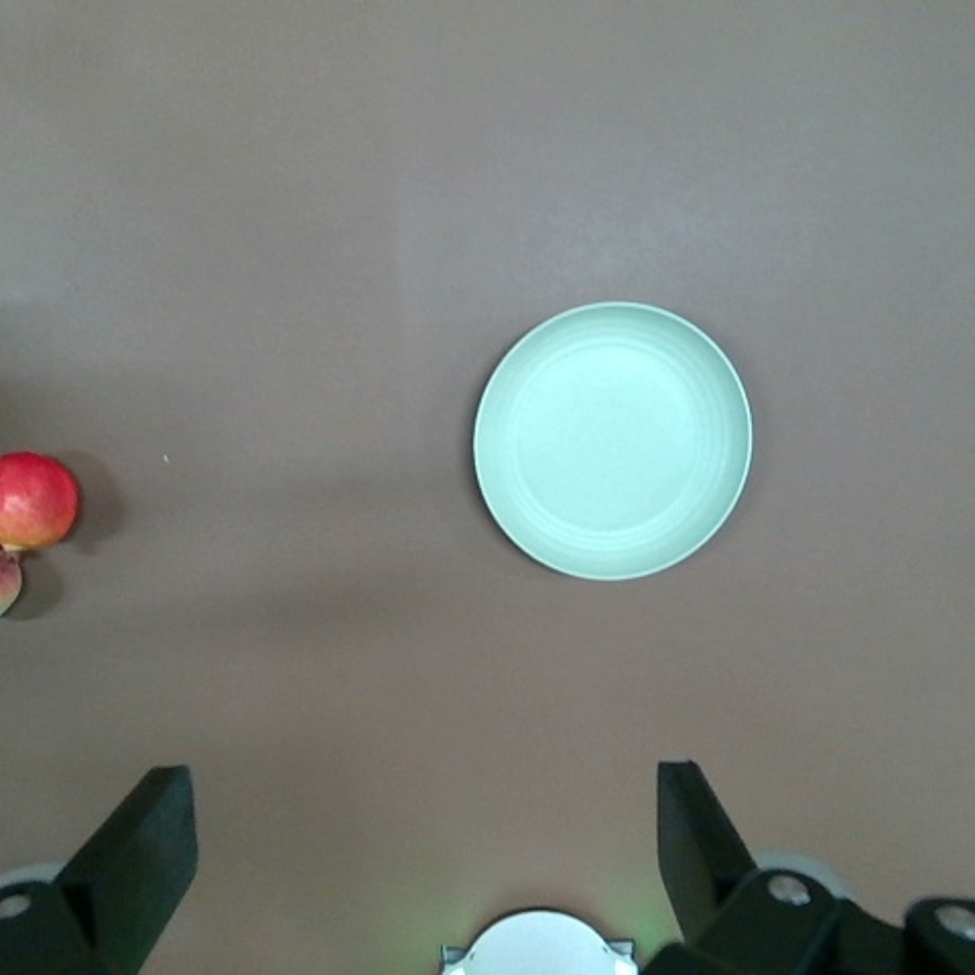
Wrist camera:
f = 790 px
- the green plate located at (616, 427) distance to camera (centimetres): 65.4
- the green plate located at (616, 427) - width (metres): 0.227
